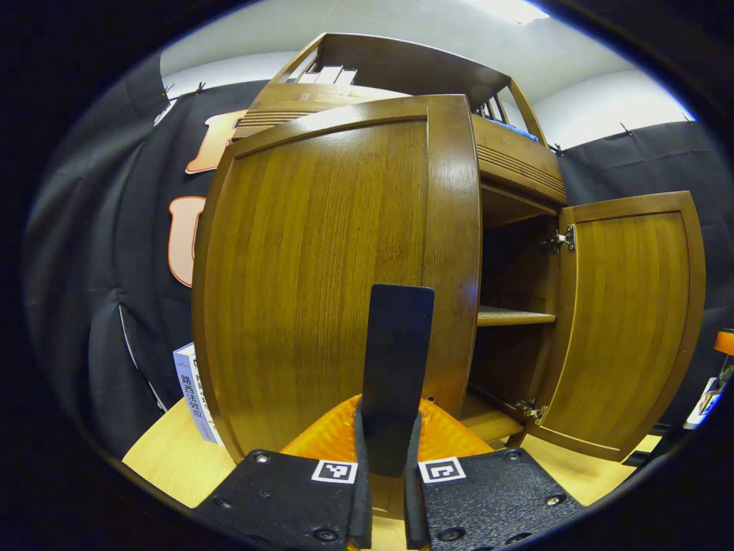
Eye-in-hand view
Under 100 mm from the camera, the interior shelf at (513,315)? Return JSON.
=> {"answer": false}
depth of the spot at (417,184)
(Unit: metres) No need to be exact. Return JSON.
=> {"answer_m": 0.15}
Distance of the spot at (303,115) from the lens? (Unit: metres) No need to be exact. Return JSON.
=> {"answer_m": 0.25}
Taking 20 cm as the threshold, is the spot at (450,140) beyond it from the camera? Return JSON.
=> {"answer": false}
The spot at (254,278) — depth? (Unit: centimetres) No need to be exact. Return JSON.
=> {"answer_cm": 19}
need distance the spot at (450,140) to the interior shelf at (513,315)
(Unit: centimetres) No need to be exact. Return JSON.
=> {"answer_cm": 32}
